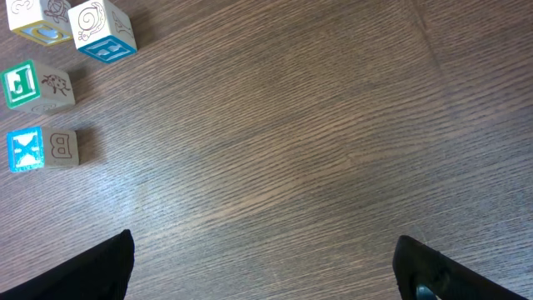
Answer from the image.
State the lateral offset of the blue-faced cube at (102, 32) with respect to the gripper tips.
Left 0.115 meters
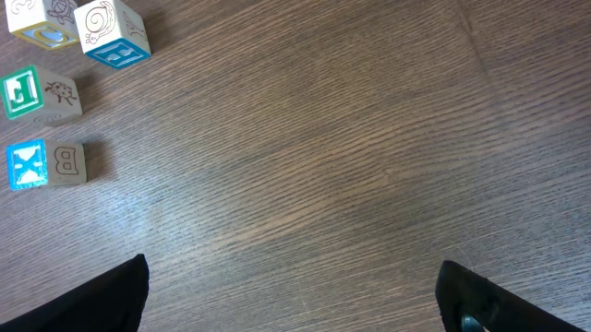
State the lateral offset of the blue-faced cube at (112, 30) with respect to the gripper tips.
Left 0.116 meters
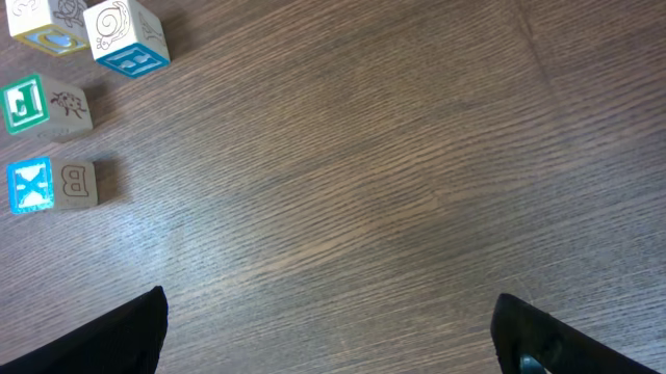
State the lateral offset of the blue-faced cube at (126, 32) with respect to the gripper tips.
Left 0.116 meters
